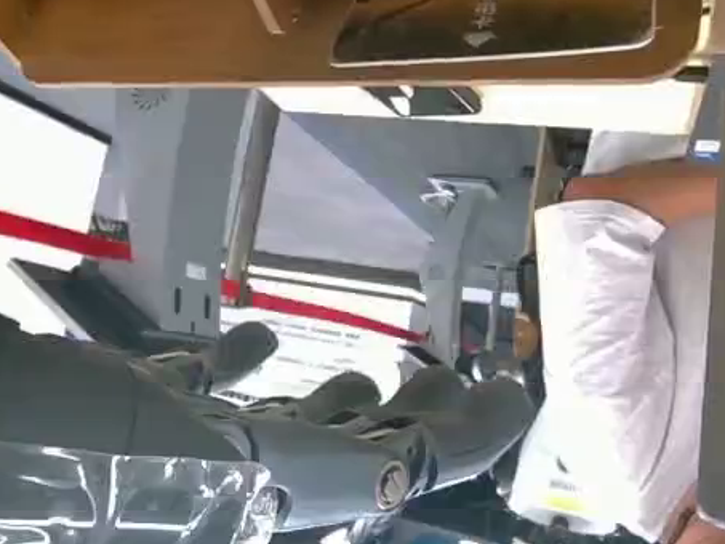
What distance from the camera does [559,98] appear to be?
524 millimetres

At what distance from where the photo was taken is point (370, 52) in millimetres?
128

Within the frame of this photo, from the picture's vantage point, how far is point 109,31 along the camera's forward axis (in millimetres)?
211

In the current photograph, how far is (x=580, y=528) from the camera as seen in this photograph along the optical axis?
1993mm

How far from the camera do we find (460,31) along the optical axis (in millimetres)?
124

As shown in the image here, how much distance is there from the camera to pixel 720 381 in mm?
248

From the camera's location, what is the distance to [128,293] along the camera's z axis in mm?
1306

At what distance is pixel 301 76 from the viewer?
18.0 centimetres

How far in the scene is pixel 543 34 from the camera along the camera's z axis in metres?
0.118
